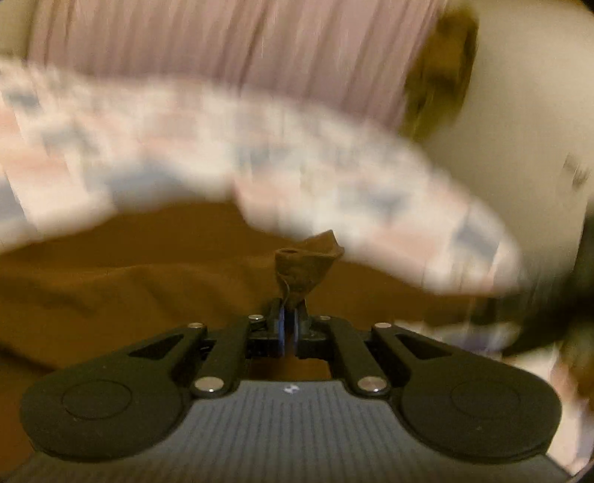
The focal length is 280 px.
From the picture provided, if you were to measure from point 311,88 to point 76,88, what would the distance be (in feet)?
4.286

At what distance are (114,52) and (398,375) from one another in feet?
5.847

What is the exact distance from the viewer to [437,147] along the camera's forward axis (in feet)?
6.093

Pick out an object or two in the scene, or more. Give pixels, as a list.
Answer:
- brown fabric (304,263)

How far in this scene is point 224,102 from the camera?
800mm

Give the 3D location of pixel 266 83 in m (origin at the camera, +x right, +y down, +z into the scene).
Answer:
(-0.176, -0.920, 1.423)

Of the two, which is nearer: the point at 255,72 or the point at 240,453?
the point at 240,453

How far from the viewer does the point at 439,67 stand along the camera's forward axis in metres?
1.287

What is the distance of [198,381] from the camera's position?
0.060 meters

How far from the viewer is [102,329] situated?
173mm

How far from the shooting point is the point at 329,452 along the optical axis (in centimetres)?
4.0

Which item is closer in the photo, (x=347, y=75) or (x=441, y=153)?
(x=347, y=75)

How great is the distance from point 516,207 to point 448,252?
132.2 cm

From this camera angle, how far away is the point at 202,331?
3.55 inches

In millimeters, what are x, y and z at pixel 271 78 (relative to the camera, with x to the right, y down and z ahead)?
(-143, -945, 1413)

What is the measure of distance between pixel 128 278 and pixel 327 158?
568 millimetres

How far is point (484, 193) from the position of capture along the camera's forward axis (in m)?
1.506

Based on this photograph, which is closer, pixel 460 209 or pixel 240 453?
pixel 240 453
